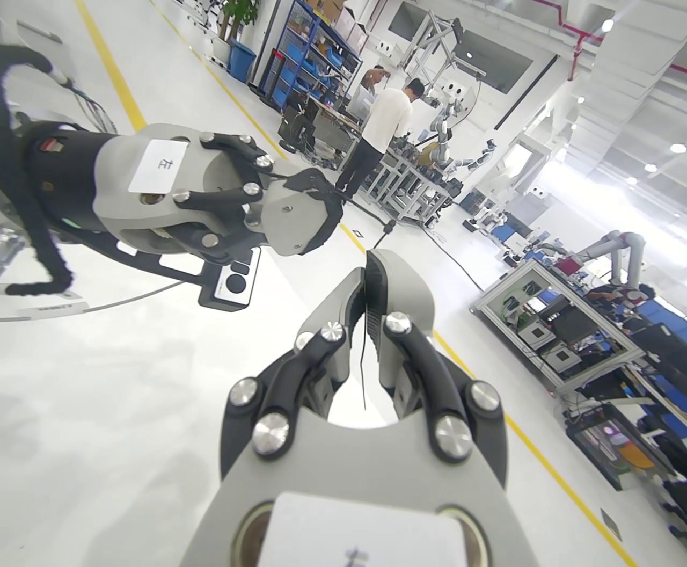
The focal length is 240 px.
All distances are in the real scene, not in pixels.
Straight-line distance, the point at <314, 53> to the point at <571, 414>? 230.0 in
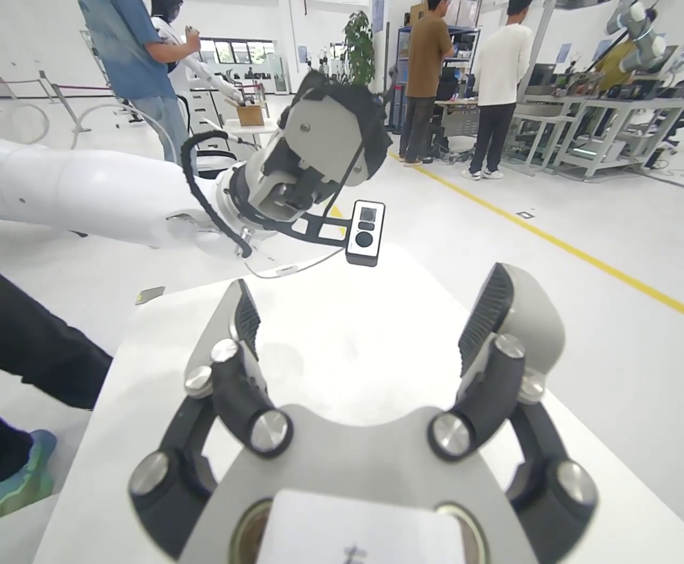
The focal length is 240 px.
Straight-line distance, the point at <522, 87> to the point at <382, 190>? 100.3 in
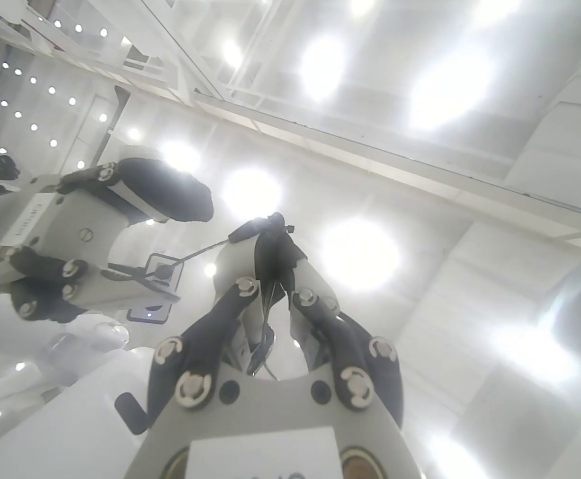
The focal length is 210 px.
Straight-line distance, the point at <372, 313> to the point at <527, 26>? 113.8 in
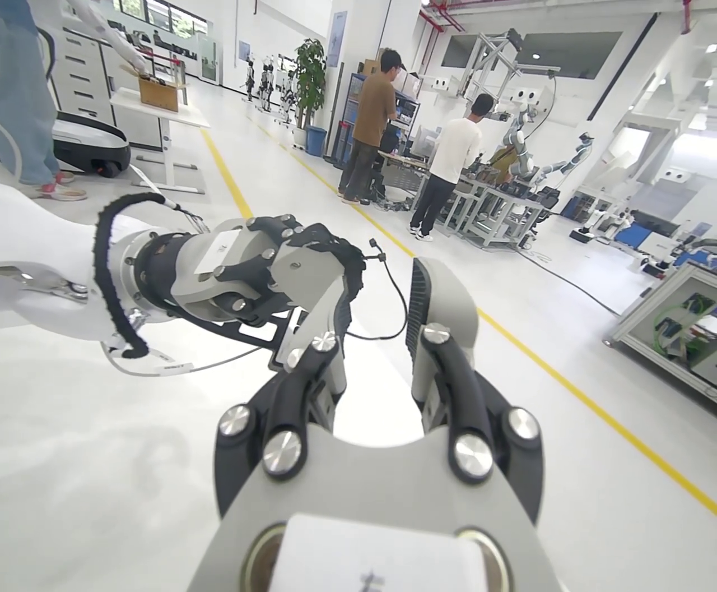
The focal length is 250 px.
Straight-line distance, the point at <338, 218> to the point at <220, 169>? 60.0 in
